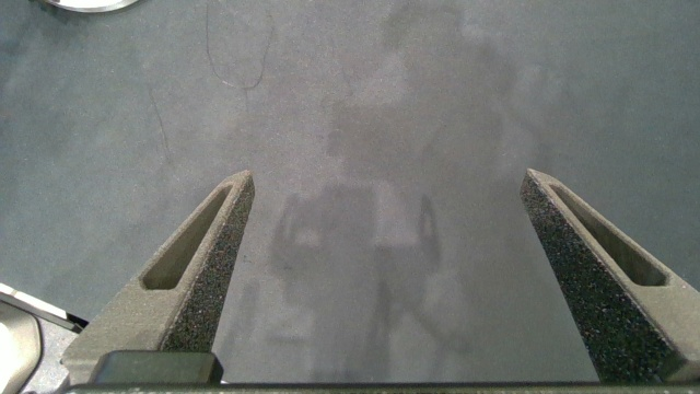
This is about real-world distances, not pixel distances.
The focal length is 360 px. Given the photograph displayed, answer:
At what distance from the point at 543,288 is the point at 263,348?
225mm

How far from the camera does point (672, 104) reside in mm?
281

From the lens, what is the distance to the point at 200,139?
0.265 meters

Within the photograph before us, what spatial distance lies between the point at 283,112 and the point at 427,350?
215mm

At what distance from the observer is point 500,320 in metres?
0.280

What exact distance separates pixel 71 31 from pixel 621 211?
44.1 cm

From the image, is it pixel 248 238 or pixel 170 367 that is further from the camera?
pixel 248 238

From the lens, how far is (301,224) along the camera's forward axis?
27.1 centimetres

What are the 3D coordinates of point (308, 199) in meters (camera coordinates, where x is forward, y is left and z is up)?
(0.270, 0.035, -0.002)

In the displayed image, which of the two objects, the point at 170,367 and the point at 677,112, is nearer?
the point at 170,367

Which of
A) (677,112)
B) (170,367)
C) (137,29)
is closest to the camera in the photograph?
(170,367)

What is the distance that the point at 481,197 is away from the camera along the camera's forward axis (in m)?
0.276

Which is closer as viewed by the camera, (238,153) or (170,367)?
(170,367)

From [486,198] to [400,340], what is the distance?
13.0 cm

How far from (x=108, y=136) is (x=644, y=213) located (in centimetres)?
42.0

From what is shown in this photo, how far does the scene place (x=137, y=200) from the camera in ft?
0.868

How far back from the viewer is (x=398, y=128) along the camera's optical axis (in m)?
0.271

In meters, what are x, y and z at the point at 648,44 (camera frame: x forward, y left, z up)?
(0.278, -0.231, 0.121)

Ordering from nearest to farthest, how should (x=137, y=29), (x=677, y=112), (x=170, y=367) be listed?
1. (x=170, y=367)
2. (x=137, y=29)
3. (x=677, y=112)

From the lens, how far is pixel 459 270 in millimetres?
278

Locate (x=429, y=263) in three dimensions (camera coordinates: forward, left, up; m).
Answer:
(0.276, -0.058, -0.051)

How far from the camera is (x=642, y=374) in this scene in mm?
73

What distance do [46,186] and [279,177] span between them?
0.172m
